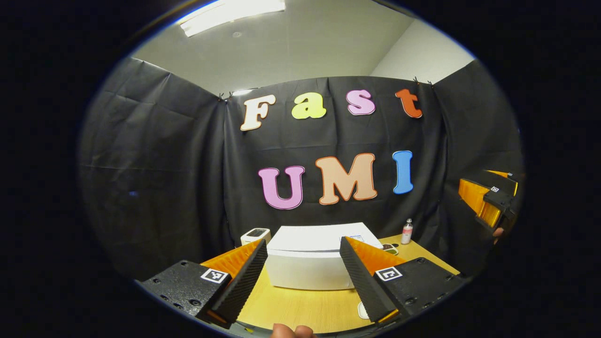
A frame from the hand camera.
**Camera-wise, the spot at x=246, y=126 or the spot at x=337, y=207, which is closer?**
the spot at x=337, y=207

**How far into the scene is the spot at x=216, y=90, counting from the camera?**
1.197 m

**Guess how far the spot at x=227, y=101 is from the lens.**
0.985 m

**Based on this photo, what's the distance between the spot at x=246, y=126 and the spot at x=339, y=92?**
0.692 m

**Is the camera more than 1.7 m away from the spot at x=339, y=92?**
nope

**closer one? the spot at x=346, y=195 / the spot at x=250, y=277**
the spot at x=250, y=277

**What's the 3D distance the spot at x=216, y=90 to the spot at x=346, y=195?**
1.680 m

